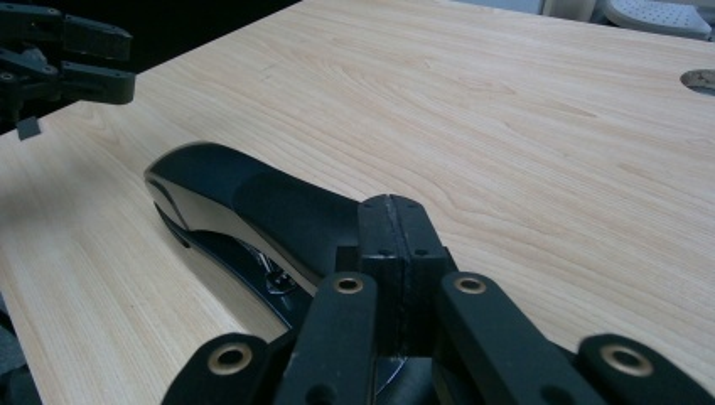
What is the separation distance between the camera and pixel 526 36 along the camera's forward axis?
0.43 meters

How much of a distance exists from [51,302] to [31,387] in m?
0.05

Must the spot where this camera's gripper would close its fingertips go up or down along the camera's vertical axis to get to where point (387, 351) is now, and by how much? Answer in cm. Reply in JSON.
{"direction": "down", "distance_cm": 2.1}

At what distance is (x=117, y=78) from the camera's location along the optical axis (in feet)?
0.80

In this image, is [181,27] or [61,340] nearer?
[61,340]

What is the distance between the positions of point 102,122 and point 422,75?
354mm

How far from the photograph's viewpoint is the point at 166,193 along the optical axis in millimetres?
224

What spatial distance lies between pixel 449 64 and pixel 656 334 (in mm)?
311

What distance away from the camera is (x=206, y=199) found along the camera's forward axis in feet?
0.61

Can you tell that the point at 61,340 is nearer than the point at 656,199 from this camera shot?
Yes

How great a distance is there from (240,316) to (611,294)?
21.1cm

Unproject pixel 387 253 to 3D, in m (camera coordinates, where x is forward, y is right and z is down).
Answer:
(0.064, 0.005, 0.009)

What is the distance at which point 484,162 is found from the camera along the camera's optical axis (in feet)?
0.94

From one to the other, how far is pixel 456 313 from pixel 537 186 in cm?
24.3

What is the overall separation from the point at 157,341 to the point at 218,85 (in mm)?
312

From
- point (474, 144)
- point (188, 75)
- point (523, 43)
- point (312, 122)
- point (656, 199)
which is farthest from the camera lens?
point (188, 75)

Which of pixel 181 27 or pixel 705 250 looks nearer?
pixel 705 250

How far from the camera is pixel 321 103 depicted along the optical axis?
0.37m

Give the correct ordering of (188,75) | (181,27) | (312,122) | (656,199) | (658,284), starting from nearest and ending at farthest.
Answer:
(658,284), (656,199), (312,122), (188,75), (181,27)

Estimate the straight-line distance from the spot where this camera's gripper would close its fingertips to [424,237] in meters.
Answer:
0.04

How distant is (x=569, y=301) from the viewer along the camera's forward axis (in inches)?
7.92

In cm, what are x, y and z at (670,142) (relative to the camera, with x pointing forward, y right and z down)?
(27.8, 24.0, -4.5)

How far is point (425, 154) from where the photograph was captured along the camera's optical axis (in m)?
0.30

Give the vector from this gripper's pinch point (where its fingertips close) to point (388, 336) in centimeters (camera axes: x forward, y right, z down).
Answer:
(-4.6, -0.3, 1.8)

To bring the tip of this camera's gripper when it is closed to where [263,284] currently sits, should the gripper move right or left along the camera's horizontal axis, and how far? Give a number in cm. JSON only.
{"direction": "left", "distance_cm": 6.3}

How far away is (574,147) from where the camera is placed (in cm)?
28.6

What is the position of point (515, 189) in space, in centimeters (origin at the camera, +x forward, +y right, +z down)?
(26.3, 11.4, -0.9)
